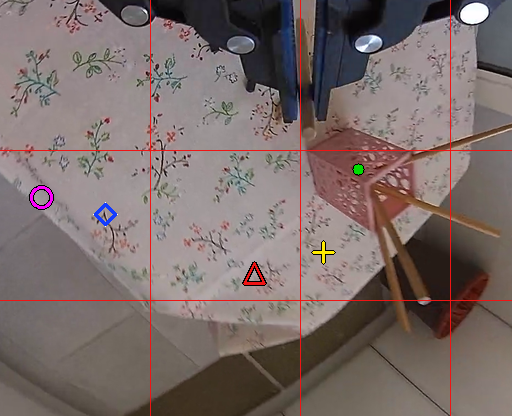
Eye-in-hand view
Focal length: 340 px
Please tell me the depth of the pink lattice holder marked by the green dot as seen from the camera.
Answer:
~12.7 in
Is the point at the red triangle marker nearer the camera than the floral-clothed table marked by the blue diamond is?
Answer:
No
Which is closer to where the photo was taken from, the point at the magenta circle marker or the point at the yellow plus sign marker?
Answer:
The point at the magenta circle marker
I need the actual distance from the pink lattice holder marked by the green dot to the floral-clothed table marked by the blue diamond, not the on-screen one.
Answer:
~9.8 in
